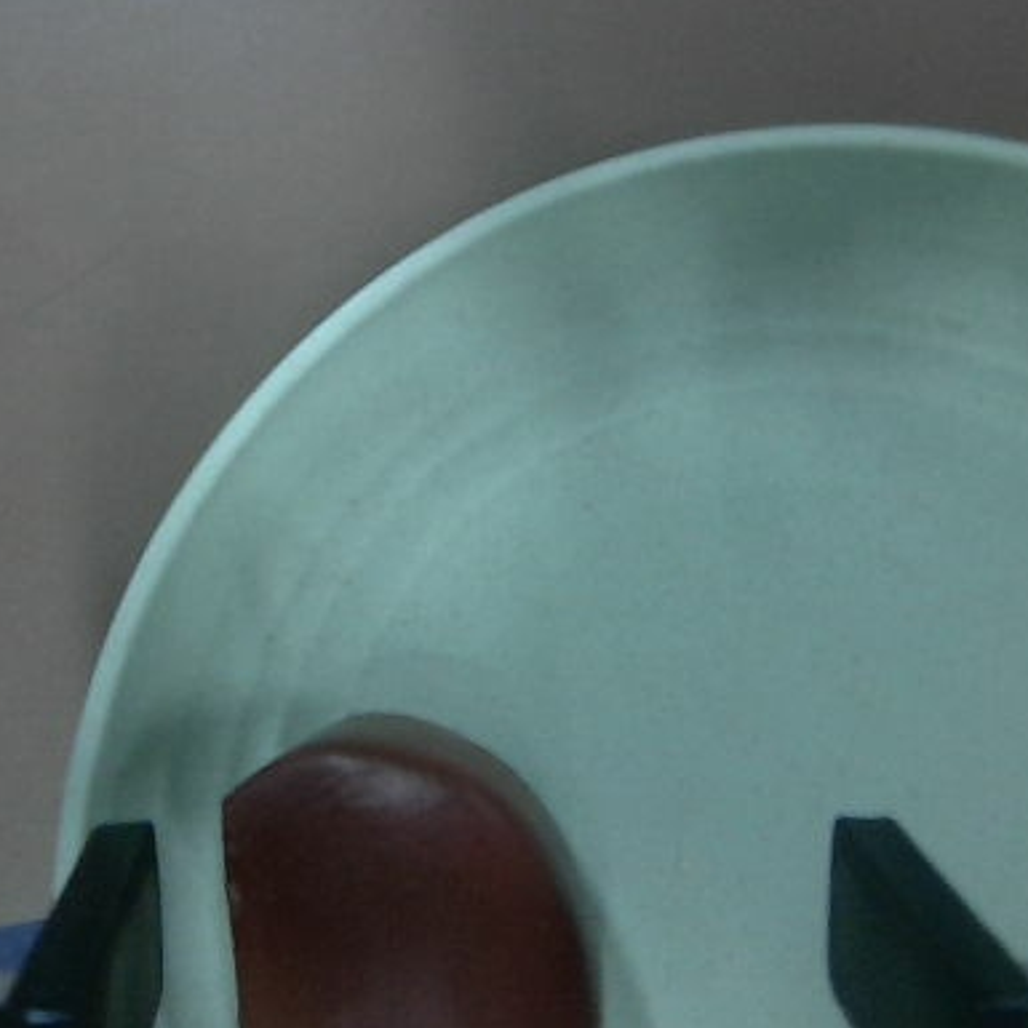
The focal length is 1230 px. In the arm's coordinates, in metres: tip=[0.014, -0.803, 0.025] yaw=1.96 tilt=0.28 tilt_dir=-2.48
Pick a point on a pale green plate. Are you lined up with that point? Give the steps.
Pale green plate: at (773, 479)
Going straight down, the gripper lands at: (487, 861)
Offset right in the picture ≈ 0.042 m
Offset up in the picture ≈ 0.050 m
Picture right, in the arm's axes = (cos(yaw), sin(yaw)) = (cos(1.96), sin(1.96)) = (-0.379, 0.925)
Picture up, in the arm's axes = (-sin(yaw), cos(yaw)) = (-0.925, -0.379)
Move = offset right * picture right + offset up * picture up = 0.042 * (-0.379, 0.925) + 0.050 * (-0.925, -0.379) = (-0.062, 0.020) m
New position = tip + move = (0.014, -0.803) + (-0.062, 0.020) = (-0.048, -0.783) m
Distance to move = sqrt((-0.062)^2 + 0.020^2) = 0.065 m
Lined up (within 0.02 m)? 0.065 >= 0.02, so no
